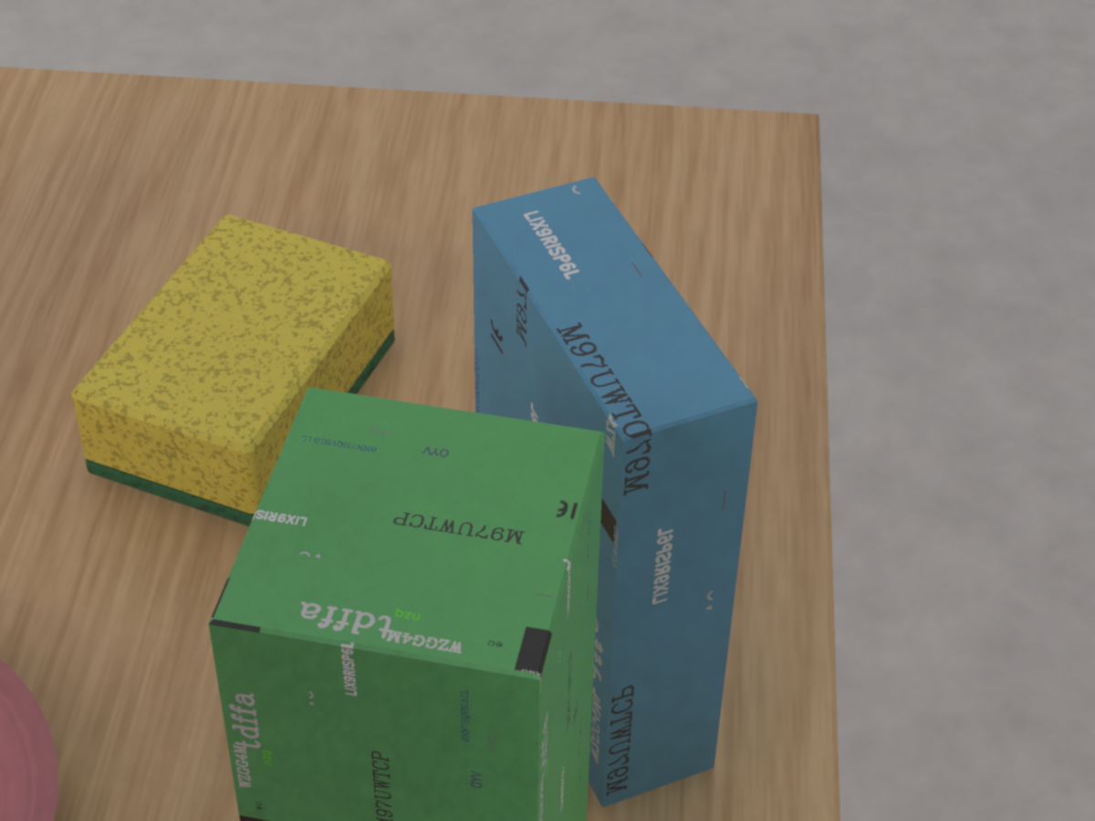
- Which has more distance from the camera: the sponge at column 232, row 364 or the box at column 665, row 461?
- the sponge
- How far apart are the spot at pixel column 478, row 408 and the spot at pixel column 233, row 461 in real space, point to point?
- 9.8 cm
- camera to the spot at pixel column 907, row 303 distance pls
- 195.2 cm
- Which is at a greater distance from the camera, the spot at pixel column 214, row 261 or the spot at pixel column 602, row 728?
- the spot at pixel column 214, row 261
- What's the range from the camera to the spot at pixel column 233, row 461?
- 66.1 cm
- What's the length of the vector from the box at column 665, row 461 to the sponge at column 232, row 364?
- 22.6 cm
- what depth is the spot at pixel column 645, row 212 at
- 80.8 cm
